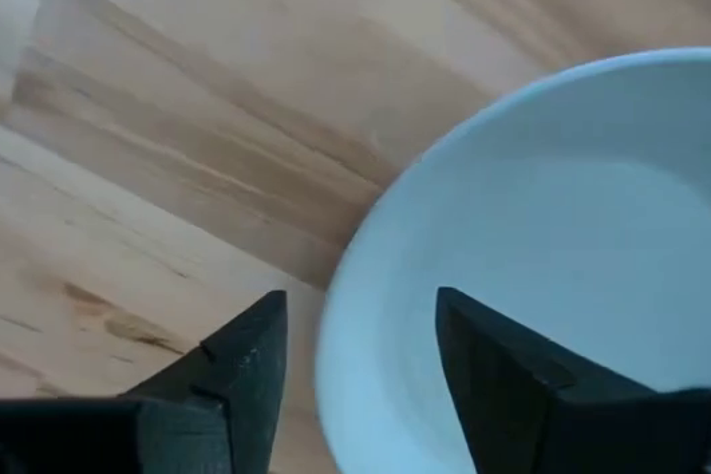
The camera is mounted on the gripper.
With respect to the gripper tips, the lateral displacement of the pale green plate at <556, 260> is 0.073 metres right.
For the fingertips to be even with the pale green plate at <556, 260>, the arm must advance 0.047 metres.
